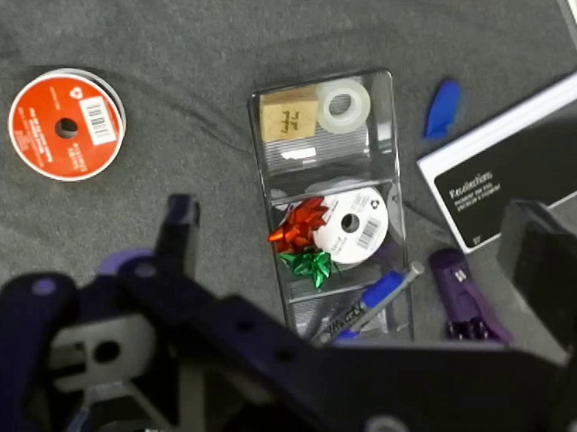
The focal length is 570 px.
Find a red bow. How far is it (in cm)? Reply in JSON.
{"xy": [292, 235], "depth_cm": 54.2}
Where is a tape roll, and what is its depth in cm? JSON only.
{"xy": [340, 123], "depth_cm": 54.9}
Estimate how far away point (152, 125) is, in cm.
54.8
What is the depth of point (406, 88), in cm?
55.8
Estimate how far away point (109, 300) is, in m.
0.113
